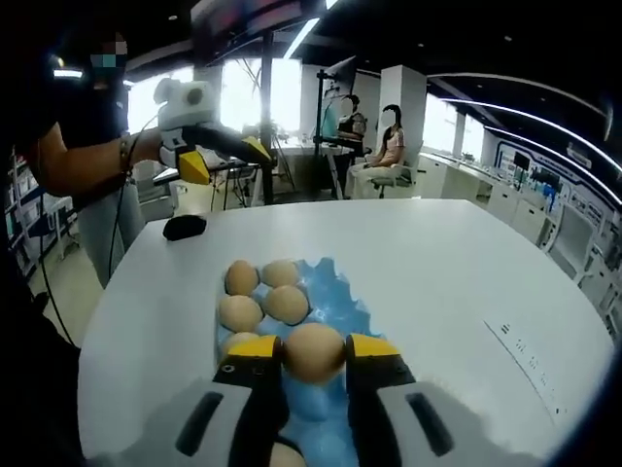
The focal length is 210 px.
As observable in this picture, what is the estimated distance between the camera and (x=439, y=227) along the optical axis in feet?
1.48

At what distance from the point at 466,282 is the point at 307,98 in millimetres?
4485

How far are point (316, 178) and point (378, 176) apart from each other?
2.192 feet

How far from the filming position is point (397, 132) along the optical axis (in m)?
1.65

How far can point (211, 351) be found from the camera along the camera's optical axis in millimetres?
168

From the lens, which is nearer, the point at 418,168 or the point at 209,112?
the point at 209,112

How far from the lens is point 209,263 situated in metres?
0.29

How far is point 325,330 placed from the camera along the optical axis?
0.10 m

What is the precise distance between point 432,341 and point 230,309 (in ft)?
0.72

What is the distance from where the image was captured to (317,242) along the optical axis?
1.184 ft

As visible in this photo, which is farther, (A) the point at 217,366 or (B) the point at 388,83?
(B) the point at 388,83

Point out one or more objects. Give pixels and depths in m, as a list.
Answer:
- brown egg (313, 350): 0.093 m
- blue egg tray (338, 292): 0.223 m

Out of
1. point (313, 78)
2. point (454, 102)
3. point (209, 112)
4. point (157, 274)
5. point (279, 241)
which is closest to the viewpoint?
point (209, 112)

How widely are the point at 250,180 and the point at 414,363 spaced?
6.814 ft

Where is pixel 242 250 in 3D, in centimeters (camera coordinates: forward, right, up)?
(32.8, -12.0, -2.0)

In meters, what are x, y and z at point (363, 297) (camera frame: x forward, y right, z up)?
(0.252, 0.065, -0.076)

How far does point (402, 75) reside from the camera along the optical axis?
2718 mm

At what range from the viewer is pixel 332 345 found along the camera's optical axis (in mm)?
96
